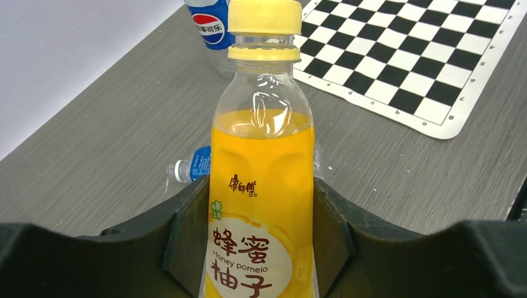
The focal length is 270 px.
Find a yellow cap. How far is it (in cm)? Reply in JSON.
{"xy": [268, 17], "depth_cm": 9.3}
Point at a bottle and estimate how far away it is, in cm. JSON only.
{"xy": [258, 259], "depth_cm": 12.0}
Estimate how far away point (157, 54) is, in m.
0.566
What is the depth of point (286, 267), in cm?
12.4
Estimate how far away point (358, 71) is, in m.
0.432
